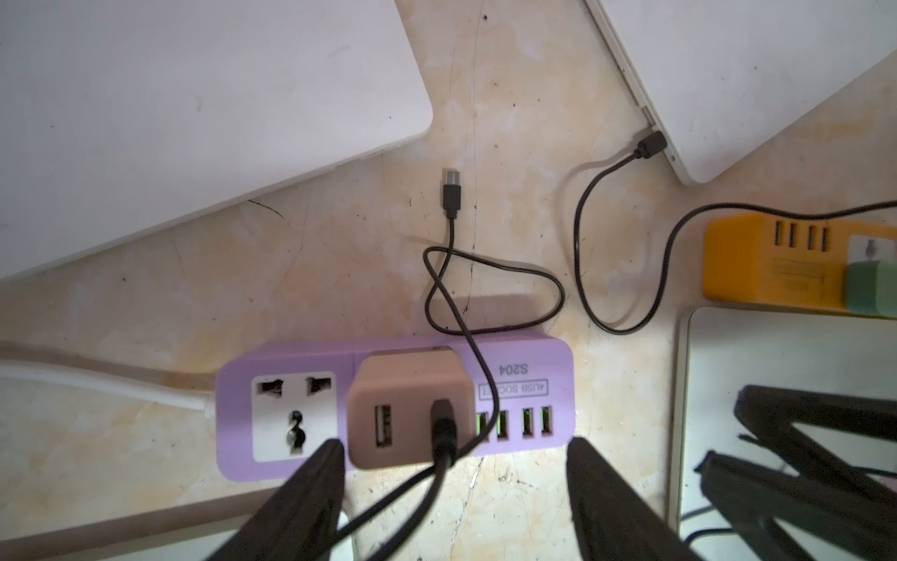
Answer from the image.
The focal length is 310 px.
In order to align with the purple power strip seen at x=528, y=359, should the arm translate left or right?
The purple power strip seen at x=528, y=359 lies to the gripper's right.

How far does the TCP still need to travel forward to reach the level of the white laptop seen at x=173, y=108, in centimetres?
The fingertips would draw even with the white laptop seen at x=173, y=108 after a forward move of 9.4 cm.

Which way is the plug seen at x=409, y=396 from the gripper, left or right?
With the gripper as reference, the plug seen at x=409, y=396 sits to the left.

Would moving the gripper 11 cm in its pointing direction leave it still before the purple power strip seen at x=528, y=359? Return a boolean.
false

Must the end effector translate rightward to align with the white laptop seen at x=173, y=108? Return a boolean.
false

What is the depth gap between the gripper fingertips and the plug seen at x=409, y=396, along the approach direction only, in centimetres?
For the fingertips to be even with the plug seen at x=409, y=396, the arm must advance 0.7 cm.

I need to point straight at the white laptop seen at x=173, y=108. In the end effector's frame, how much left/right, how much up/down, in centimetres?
Aligning the claw with the white laptop seen at x=173, y=108 in the gripper frame takes 12.4 cm to the left and 8.8 cm up.

